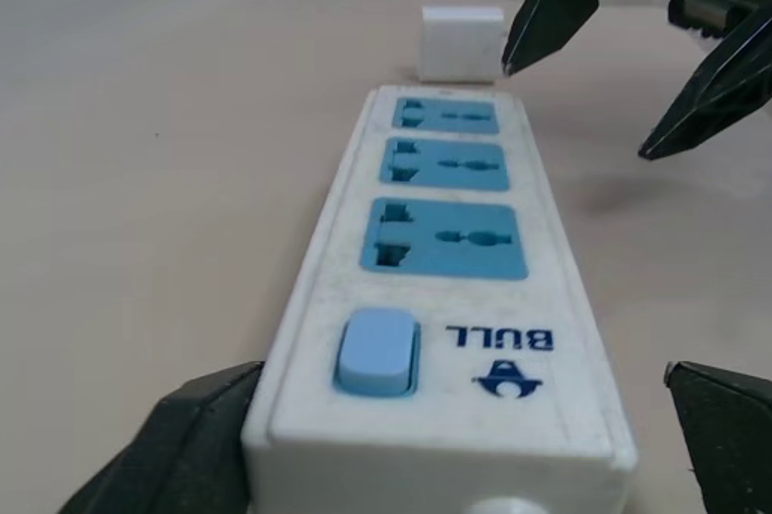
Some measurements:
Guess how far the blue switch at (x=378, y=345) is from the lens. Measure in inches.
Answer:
Around 3.8 in
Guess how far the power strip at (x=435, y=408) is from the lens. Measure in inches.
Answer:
Around 3.6 in
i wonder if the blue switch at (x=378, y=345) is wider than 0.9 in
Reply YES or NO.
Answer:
NO
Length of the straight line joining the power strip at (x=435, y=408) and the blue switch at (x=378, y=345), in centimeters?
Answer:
Around 1.4 cm
